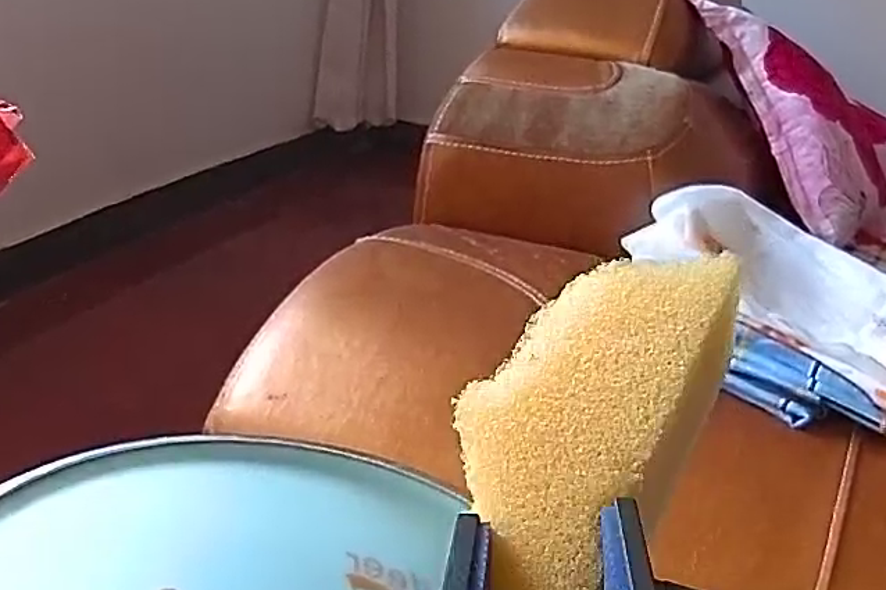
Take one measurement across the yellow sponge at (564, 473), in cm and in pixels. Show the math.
True span ≈ 3.6 cm
Endpoints: (456, 424), (657, 515)
Span in pixels = √((657 − 456)² + (515 − 424)²) = 221 px
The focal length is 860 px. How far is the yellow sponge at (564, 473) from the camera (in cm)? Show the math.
Depth = focal length × true span / span in pixels = 860 × 3.6 / 221 = 14.0 cm
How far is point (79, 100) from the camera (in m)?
1.624
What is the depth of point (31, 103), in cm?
148.5
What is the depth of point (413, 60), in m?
2.671
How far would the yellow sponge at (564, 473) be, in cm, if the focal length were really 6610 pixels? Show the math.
Depth = focal length × true span / span in pixels = 6610 × 3.6 / 221 = 107.7 cm
